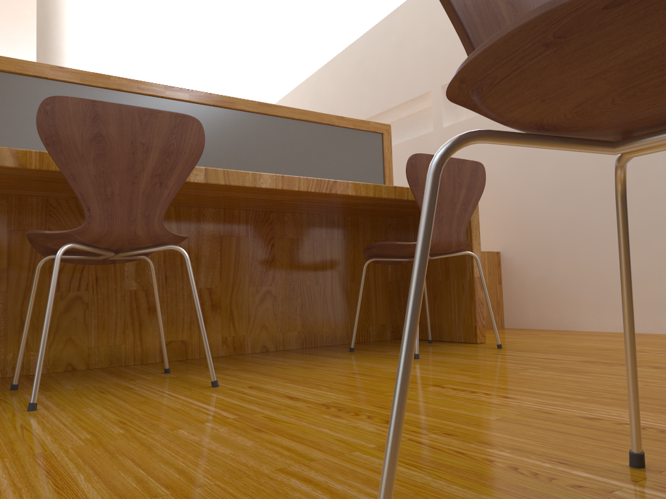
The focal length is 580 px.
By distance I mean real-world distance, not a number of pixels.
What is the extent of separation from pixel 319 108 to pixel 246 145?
8.11 ft

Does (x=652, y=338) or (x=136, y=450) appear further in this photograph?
(x=652, y=338)

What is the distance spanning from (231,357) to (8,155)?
3.36ft

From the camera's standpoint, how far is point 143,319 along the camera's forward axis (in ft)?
6.58

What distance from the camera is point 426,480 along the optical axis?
680 mm

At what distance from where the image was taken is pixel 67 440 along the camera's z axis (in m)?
0.94

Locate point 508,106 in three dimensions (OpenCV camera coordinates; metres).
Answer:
(0.14, -0.11, 0.45)

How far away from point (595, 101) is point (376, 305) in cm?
220

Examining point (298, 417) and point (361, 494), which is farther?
point (298, 417)

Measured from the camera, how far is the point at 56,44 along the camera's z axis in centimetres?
460

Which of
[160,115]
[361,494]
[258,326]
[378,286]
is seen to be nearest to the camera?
[361,494]

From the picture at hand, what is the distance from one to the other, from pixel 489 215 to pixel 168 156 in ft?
7.25

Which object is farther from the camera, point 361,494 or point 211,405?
point 211,405

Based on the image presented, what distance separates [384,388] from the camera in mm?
1333

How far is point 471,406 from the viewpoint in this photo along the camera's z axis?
1.10 m

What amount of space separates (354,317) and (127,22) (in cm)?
508

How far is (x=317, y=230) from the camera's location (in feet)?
8.02

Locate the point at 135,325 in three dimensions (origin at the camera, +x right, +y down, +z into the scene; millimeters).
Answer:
(-681, 264, 1989)

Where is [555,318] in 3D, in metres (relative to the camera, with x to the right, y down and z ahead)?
(1.11, 0.35, 2.87)

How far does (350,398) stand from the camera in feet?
4.00

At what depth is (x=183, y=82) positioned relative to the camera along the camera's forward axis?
25.1 feet

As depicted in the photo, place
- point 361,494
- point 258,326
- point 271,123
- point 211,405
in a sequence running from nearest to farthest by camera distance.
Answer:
point 361,494 < point 211,405 < point 258,326 < point 271,123

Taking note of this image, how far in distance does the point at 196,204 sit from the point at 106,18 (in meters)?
5.00
